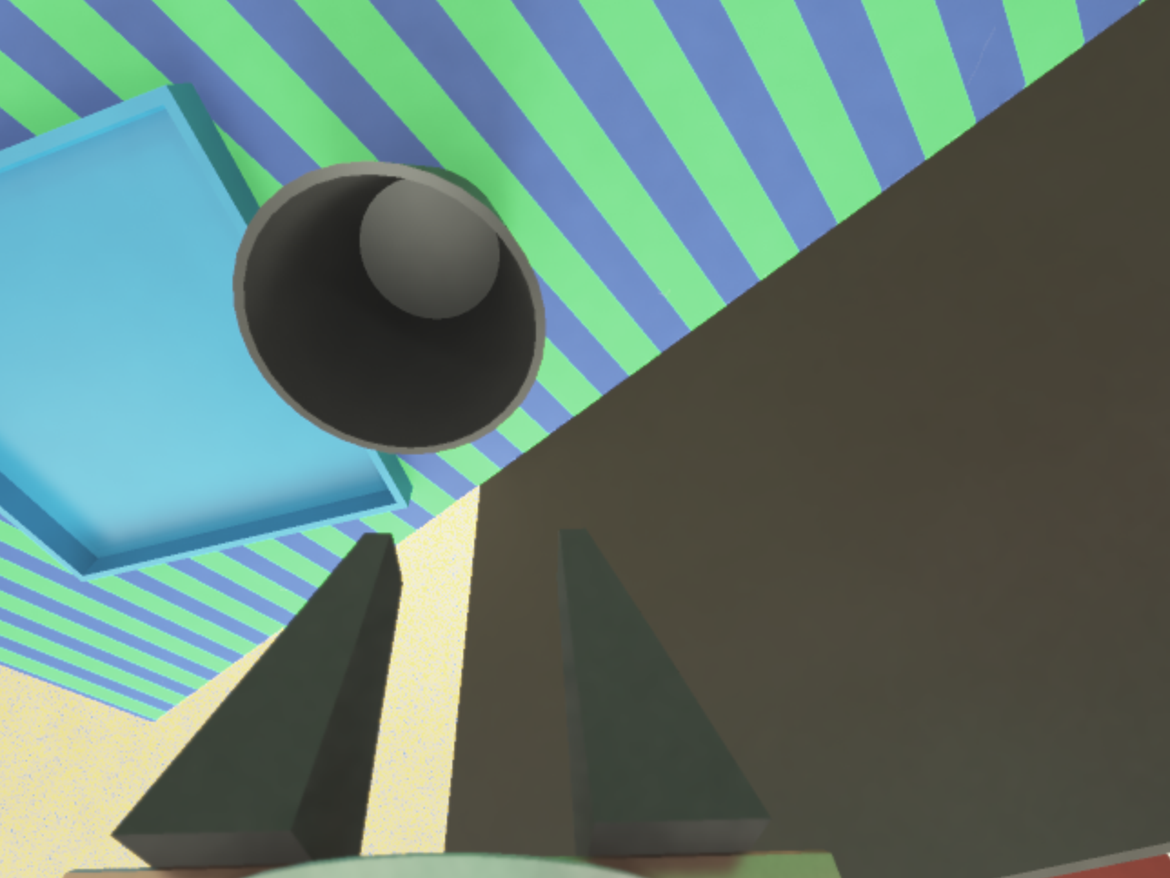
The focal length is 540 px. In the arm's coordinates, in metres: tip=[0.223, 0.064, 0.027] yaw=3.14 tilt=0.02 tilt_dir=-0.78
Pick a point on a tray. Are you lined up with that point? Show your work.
Tray: at (102, 348)
Spot straight below the gripper: (498, 323)
Error right in the picture ≈ -0.186 m
Error up in the picture ≈ -0.023 m
Picture right, in the arm's axes = (cos(yaw), sin(yaw)) = (cos(3.14), sin(3.14)) = (-1.000, 0.002)
Picture up, in the arm's axes = (-sin(yaw), cos(yaw)) = (-0.002, -1.000)
Move = error right · picture right + error up · picture up = -0.186 · (-1.000, 0.002) + (-0.023) · (-0.002, -1.000) = (0.186, 0.023) m
Target = tip + move = (0.223, 0.064) + (0.186, 0.023) = (0.409, 0.087) m
Distance to move = √(0.186² + 0.023²) = 0.187 m
Lined up (within 0.02 m)? 0.187 ≥ 0.02, so no
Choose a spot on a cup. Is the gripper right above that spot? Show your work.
Cup: at (389, 306)
Spot straight below the gripper: (498, 323)
Error right in the picture ≈ -0.048 m
Error up in the picture ≈ -0.003 m
Picture right, in the arm's axes = (cos(yaw), sin(yaw)) = (cos(3.14), sin(3.14)) = (-1.000, 0.002)
Picture up, in the arm's axes = (-sin(yaw), cos(yaw)) = (-0.002, -1.000)
Move = error right · picture right + error up · picture up = -0.048 · (-1.000, 0.002) + (-0.003) · (-0.002, -1.000) = (0.048, 0.003) m
Target = tip + move = (0.223, 0.064) + (0.048, 0.003) = (0.271, 0.067) m
Distance to move = √(0.048² + 0.003²) = 0.048 m
Lined up (within 0.02 m)? 0.048 ≥ 0.02, so no
